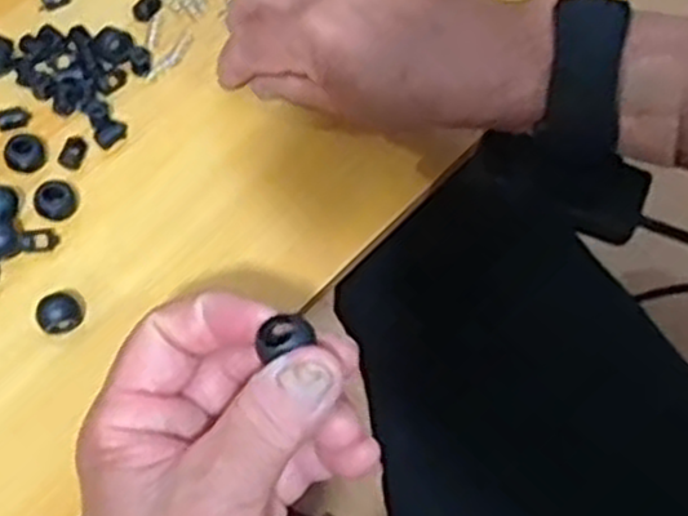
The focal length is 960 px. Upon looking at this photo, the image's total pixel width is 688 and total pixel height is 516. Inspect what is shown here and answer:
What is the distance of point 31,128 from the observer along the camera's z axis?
1.348ft

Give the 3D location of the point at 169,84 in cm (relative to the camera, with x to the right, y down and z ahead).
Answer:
(-8.1, -8.0, 43.4)

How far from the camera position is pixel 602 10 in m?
0.37

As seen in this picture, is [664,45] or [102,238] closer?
[664,45]

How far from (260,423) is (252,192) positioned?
166mm

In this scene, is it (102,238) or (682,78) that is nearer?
(682,78)

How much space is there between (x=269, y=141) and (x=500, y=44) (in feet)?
0.37

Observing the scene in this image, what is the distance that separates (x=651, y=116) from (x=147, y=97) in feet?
0.70

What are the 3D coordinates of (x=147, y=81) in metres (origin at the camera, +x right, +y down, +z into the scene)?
(-0.091, -0.082, 0.433)

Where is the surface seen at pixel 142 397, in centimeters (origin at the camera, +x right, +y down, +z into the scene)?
(-6.2, 4.3, 29.1)

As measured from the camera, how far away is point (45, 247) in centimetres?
39.1

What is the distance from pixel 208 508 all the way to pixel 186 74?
0.24 metres

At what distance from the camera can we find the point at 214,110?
43.2 centimetres

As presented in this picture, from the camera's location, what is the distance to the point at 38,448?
1.188 feet

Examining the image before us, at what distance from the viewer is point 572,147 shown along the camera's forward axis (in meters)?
0.39

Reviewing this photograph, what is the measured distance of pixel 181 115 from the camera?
1.408ft

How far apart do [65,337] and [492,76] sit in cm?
19.6

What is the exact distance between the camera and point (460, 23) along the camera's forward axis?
0.37m

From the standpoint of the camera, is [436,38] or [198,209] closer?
[436,38]

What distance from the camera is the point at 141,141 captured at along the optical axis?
0.42 meters

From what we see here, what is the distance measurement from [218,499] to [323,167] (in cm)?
19.6
